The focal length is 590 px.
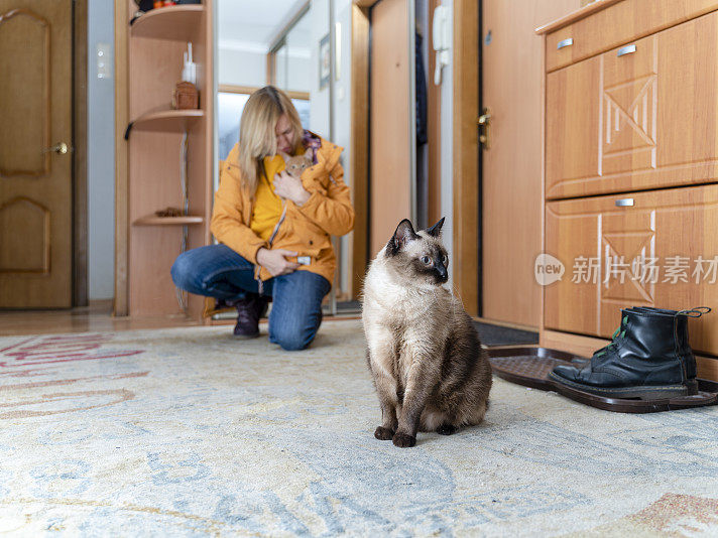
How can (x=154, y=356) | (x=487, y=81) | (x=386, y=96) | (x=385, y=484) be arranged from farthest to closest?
(x=386, y=96) > (x=487, y=81) > (x=154, y=356) > (x=385, y=484)

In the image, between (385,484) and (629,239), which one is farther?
(629,239)

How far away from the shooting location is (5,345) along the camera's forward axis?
2552 mm

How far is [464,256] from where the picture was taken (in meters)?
3.54

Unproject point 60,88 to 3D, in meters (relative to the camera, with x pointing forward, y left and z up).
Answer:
(4.48, 2.27, 1.37)

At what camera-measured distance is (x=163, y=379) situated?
1.82 metres

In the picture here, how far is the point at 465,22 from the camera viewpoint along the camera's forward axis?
351 centimetres

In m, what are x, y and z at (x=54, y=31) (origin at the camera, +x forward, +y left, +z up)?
(4.48, 2.30, 1.80)

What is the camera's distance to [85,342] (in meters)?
2.62

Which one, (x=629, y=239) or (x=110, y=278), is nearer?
(x=629, y=239)

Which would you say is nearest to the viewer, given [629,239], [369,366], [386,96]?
[369,366]

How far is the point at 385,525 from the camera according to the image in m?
0.81

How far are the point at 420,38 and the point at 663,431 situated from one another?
331 cm

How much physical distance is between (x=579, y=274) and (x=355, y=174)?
2.70 meters

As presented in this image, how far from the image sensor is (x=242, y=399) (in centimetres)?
157

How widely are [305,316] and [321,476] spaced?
4.67ft

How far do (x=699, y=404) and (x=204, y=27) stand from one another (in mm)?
3041

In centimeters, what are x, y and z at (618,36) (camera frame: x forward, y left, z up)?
(188, -82, 73)

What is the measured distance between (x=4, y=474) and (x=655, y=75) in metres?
1.89

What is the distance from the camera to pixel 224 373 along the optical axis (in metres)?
1.92

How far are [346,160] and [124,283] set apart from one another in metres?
1.80

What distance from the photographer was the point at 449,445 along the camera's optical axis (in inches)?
46.8

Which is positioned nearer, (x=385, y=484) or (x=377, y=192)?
(x=385, y=484)
